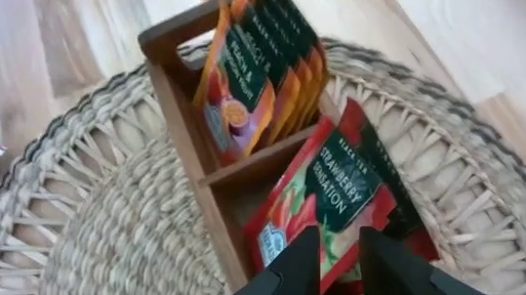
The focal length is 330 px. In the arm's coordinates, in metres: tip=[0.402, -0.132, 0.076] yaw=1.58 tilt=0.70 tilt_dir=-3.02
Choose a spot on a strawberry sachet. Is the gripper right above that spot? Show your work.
Strawberry sachet: pixel (322, 203)
Going straight down, the gripper lands at: (339, 241)
Offset right in the picture ≈ -0.006 m
Offset up in the picture ≈ 0.015 m
Picture right, in the arm's axes = (cos(yaw), sin(yaw)) = (cos(1.58), sin(1.58)) = (-0.009, 1.000)
Picture up, in the arm's axes = (-sin(yaw), cos(yaw)) = (-1.000, -0.009)
Move = offset right × picture right + offset up × picture up = -0.006 × (-0.009, 1.000) + 0.015 × (-1.000, -0.009) = (-0.015, -0.006) m
New position = tip + move = (0.402, -0.132) + (-0.015, -0.006) = (0.387, -0.138) m
Distance to move = √((-0.015)² + (-0.006)²) = 0.016 m
Lined up (within 0.02 m)? 0.016 < 0.02, so yes
